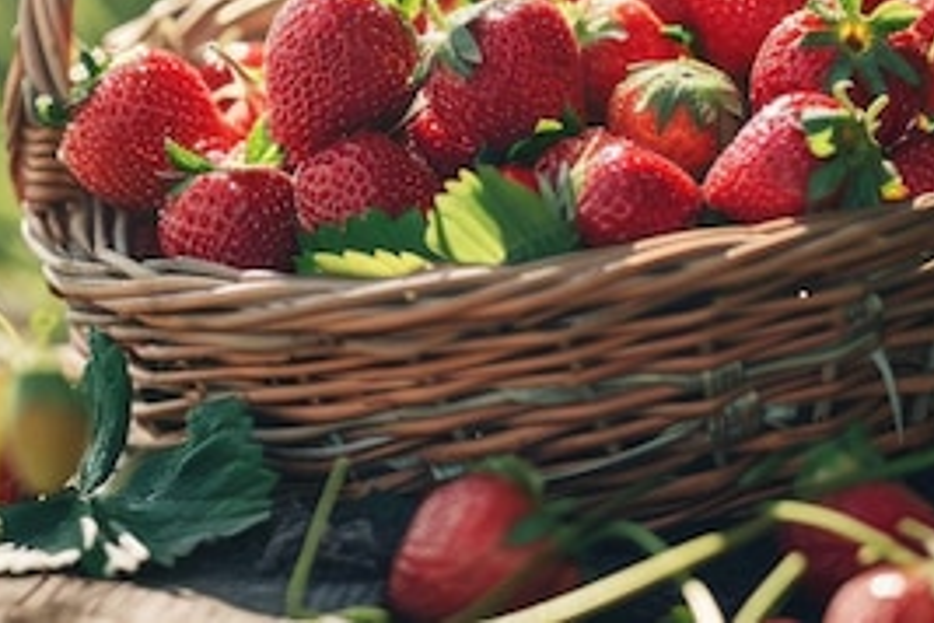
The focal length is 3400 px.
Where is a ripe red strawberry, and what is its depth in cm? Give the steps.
Position in the image: (799, 162)
Edge pixels: (704, 180), (876, 148)
Span in the image = √((876 − 704)² + (180 − 148)²) = 175 px
Real span ≈ 3.5 cm
Distance from the camera = focal length × real span ÷ span in the image = 3400 × 3.5 ÷ 175 = 68.0 cm
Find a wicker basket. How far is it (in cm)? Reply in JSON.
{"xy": [596, 320], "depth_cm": 66.9}
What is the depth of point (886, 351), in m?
0.689
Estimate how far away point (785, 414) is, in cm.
68.6
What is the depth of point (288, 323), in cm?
68.5
